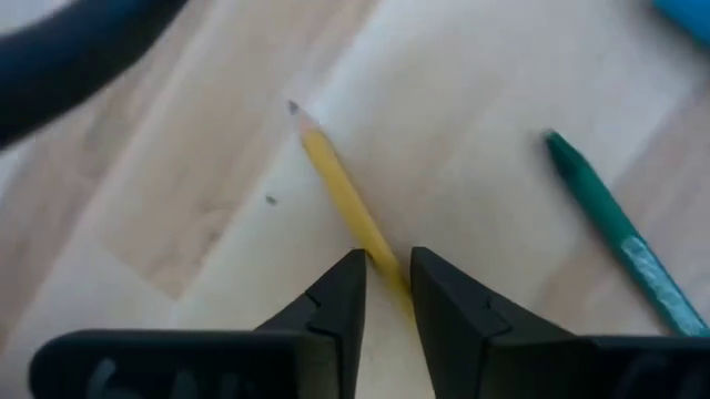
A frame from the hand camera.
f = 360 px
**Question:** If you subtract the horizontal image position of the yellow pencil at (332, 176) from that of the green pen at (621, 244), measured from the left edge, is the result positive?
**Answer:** yes

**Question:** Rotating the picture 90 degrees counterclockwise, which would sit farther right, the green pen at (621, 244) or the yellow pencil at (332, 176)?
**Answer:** the green pen

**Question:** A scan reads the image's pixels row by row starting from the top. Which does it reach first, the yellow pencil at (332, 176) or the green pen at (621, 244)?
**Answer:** the yellow pencil

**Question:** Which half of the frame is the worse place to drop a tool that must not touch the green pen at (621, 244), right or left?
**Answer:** right

